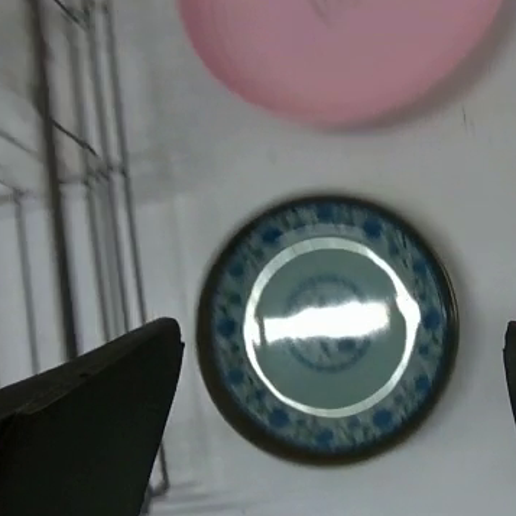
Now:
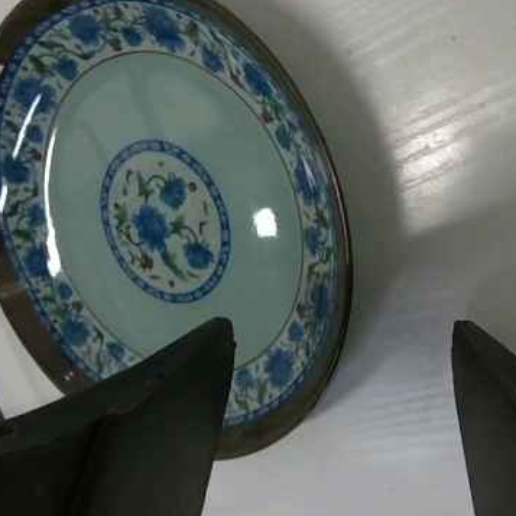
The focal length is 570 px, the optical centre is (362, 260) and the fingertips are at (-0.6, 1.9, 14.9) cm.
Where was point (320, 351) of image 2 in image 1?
[417, 409]
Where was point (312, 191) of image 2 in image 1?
[433, 324]
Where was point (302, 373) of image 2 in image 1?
[401, 422]
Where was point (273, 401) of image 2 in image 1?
[376, 437]
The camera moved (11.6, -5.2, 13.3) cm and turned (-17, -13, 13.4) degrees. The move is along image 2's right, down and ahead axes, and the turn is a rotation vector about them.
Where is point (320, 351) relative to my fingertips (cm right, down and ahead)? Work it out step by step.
Same point in image 1: (417, 409)
Lens distortion: small
Corrected for the turn = (417, 409) rotated by (17, 13, -13.4) degrees = (564, 208)
Shift in x = 564 − 320 = 244 px
Pixels from centre = 564 − 362 = 202 px
Depth = (focal length × move right − pixels from centre × move ahead) ÷ shift = (570 × 11.6 − 202 × 13.3) ÷ 244 = (6612 − 2686.6) ÷ 244 = 3925.4 ÷ 244 = 16.1 cm
Right of the camera = (x − centre x) × depth ÷ focal length = (320 − 362) × 16.1 ÷ 570 = -1.2 cm
Down from the camera = (y − centre y) × depth ÷ focal length = (351 − 260) × 16.1 ÷ 570 = 2.6 cm
Offset = (right, down, depth) − fingertips = (-1.2, 2.6, 16.1) − (-0.6, 1.9, 14.9) = (-0.6, 0.7, 1.2) cm
Between the fingers? maybe
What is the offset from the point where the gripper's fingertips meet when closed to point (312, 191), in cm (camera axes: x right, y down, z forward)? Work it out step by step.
Same point in image 1: (433, 324)
Lens distortion: small
Corrected for the turn = (433, 324) rotated by (17, 13, -13.4) degrees = (566, 117)
Shift in x = 566 − 312 = 254 px
Pixels from centre = 566 − 362 = 204 px
Depth = (focal length × move right − pixels from centre × move ahead) ÷ shift = (570 × 11.6 − 204 × 13.3) ÷ 254 = (6612 − 2713.2) ÷ 254 = 3898.8 ÷ 254 = 15.3 cm
Right of the camera = (x − centre x) × depth ÷ focal length = (312 − 362) × 15.3 ÷ 570 = -1.3 cm
Down from the camera = (y − centre y) × depth ÷ focal length = (191 − 260) × 15.3 ÷ 570 = -1.9 cm
Offset = (right, down, depth) − fingertips = (-1.3, -1.9, 15.3) − (-0.6, 1.9, 14.9) = (-0.7, -3.8, 0.4) cm
Between the fingers? no
